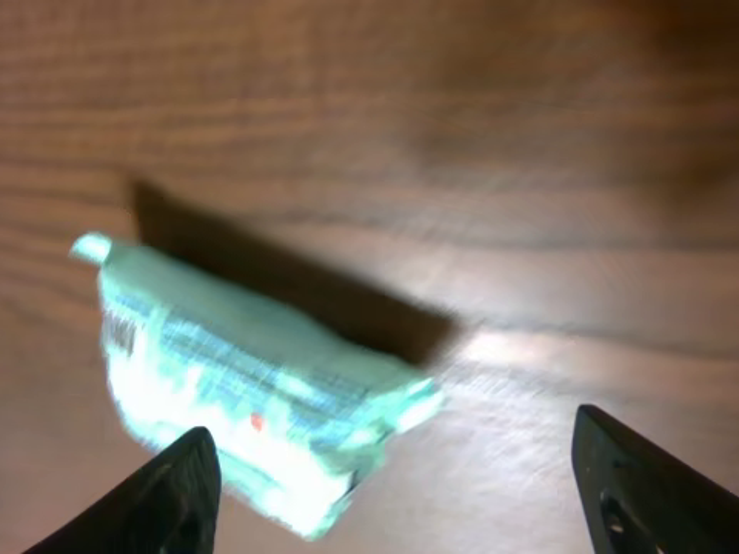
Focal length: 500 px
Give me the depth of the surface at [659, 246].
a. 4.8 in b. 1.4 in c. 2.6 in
a.
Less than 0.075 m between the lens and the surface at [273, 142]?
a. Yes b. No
b.
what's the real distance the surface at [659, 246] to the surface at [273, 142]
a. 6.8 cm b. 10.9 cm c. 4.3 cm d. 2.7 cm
b.
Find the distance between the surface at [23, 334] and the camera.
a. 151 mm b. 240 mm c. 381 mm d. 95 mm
b.
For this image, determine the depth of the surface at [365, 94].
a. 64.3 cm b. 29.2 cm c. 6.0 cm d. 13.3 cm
d.
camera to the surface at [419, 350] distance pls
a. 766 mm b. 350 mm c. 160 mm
c.
